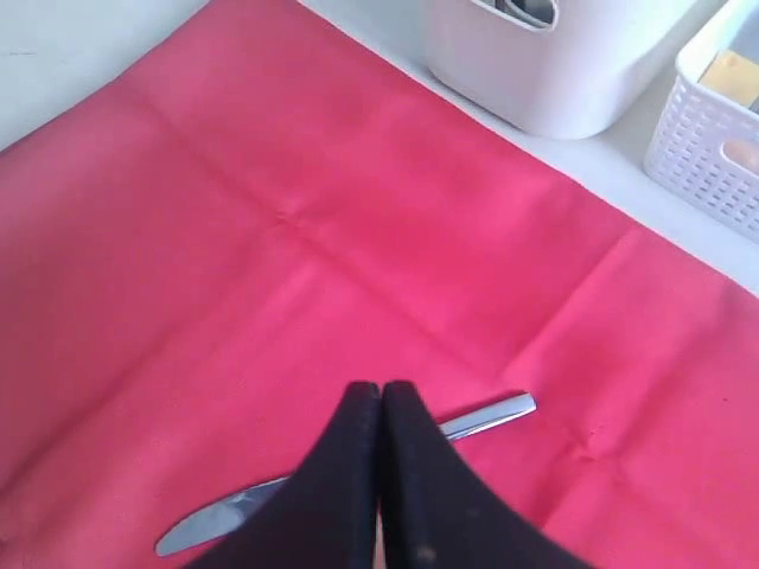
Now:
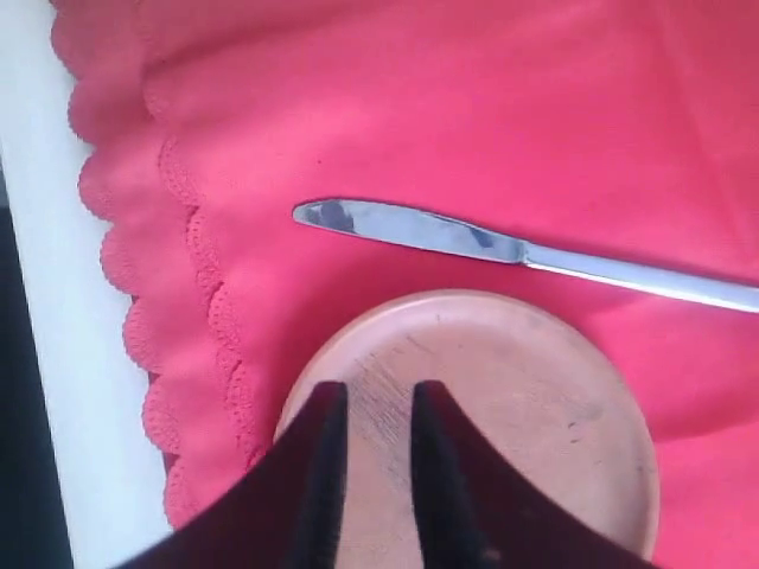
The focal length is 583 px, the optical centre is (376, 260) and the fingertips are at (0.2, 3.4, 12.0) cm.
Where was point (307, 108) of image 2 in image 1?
[133, 457]
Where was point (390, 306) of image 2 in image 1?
out of view
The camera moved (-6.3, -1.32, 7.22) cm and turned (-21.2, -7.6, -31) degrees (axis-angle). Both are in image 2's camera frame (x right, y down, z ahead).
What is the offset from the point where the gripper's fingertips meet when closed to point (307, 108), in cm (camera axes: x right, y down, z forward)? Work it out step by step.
Same point in image 1: (133, 457)
Lens distortion: small
Without the rotation = (133, 457) rotated by (21.2, 7.6, 31) degrees = (214, 118)
Parallax in x = 214 - 307 = -93 px
Pixels from centre = 214 - 376 = -162 px
Depth = (focal length · move right - pixels from centre · move ahead) / parallax = (583 · (-6.3) - (-162) · 7.22) / (-93) = (-3672.9 - (-1169.64)) / (-93) = -2503.26 / (-93) = 26.9 cm
Right of the camera = (x - centre x) · depth / focal length = (307 - 376) · 26.9 / 583 = -3.2 cm
Down from the camera = (y - centre y) · depth / focal length = (108 - 260) · 26.9 / 583 = -7.0 cm
From the fingertips = (right, down, depth) - fingertips = (-3.2, -7.0, 26.9) - (0.2, 3.4, 12.0) = (-3.4, -10.4, 14.9) cm
Is that point where the fingertips would close? no
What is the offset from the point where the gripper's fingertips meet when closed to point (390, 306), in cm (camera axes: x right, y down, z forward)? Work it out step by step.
Same point in image 1: out of view, so can't triangulate
Estimated depth ≈ 23.5 cm
Right of the camera = (x - centre x) · depth / focal length = (390 - 376) · 23.5 / 583 = 0.6 cm
Down from the camera = (y - centre y) · depth / focal length = (306 - 260) · 23.5 / 583 = 1.9 cm
From the fingertips = (right, down, depth) - fingertips = (0.6, 1.9, 23.5) - (0.2, 3.4, 12.0) = (0.4, -1.5, 11.5) cm
Is that point where the fingertips would close? no
